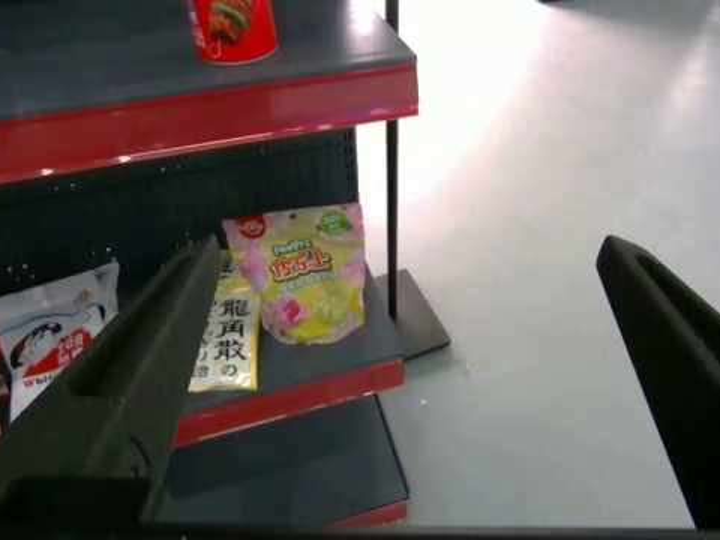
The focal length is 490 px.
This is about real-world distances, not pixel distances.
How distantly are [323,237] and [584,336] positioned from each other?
107.2 centimetres

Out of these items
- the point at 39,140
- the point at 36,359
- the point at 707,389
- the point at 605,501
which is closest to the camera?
the point at 707,389

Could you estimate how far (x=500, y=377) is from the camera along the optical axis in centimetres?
132.3

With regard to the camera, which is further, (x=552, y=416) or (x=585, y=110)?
(x=585, y=110)

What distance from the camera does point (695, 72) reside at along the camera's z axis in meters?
2.582

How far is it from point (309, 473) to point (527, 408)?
0.583 meters

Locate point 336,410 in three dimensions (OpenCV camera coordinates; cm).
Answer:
(-5.5, 32.0, 112.7)

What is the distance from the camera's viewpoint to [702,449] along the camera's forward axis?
0.085m

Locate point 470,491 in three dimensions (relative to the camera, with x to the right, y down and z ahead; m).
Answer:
(0.250, 0.505, 1.120)

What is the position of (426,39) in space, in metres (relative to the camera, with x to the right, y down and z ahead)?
(0.390, -1.357, 2.892)

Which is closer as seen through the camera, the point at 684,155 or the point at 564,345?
the point at 564,345

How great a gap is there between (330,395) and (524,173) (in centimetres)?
155.7

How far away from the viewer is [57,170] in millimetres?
348

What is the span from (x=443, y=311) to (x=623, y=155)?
1.193 meters

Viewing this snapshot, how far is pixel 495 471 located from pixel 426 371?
1.009 ft

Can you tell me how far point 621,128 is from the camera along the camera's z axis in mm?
2197

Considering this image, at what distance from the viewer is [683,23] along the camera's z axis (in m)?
3.081

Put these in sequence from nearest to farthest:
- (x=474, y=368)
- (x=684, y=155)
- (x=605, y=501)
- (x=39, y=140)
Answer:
(x=39, y=140) → (x=605, y=501) → (x=474, y=368) → (x=684, y=155)

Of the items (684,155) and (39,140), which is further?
(684,155)

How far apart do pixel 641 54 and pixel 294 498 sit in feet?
9.807

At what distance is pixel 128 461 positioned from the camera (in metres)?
0.078

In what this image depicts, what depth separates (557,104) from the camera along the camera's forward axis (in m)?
2.339

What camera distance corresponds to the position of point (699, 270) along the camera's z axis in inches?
62.92
